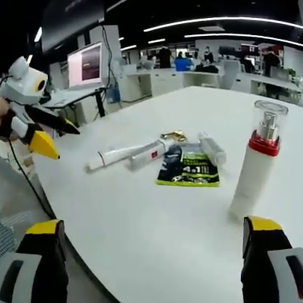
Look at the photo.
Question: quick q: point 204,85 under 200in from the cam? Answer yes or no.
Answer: Yes

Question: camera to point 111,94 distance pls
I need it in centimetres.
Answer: 373.8cm

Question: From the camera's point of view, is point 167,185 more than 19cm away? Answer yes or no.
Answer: Yes

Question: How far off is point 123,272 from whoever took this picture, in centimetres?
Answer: 15.7cm

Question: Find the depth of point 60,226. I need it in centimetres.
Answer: 9.2cm

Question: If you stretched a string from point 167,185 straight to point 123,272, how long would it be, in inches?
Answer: 6.8in

